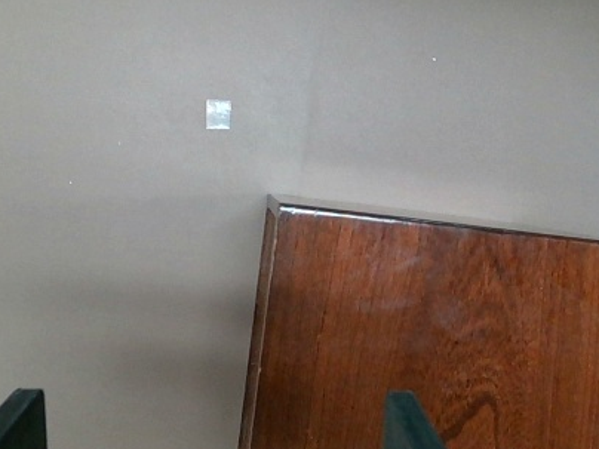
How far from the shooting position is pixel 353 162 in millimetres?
596

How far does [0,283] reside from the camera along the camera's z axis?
567mm

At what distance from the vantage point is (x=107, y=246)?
1.888 feet

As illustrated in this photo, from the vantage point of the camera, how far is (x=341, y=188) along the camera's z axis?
0.60 meters

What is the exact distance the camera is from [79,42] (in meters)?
0.56

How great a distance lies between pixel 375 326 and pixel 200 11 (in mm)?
364

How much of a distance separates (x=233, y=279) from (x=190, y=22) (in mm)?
265

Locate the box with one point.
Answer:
(441, 381)

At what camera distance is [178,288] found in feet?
1.93

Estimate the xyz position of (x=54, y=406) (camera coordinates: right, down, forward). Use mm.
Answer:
(-254, 188, 582)

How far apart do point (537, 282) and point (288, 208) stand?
176mm

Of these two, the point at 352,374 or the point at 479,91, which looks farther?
the point at 479,91

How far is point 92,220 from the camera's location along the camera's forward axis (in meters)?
0.57

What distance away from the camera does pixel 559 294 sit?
0.41m

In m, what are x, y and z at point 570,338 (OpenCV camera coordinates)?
(0.183, 0.077, 0.410)

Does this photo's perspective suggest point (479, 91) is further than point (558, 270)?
Yes

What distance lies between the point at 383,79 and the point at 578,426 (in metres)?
0.35

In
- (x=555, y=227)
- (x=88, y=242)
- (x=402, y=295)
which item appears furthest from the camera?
(x=555, y=227)
